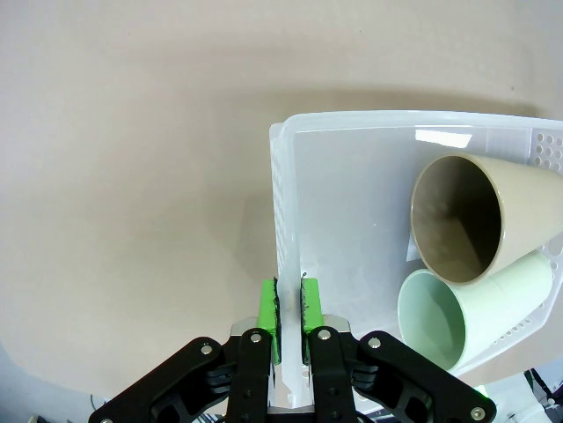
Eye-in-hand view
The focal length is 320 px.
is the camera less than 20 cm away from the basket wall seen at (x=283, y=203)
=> Yep
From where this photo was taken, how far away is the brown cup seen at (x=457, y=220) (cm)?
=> 23.1
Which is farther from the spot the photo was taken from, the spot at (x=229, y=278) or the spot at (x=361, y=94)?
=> spot at (x=229, y=278)
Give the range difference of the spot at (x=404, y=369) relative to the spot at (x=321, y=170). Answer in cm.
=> -12.6
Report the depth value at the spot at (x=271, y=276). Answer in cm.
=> 28.8
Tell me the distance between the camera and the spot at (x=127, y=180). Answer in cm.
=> 25.1
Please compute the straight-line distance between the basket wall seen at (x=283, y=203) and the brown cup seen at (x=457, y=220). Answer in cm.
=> 16.1
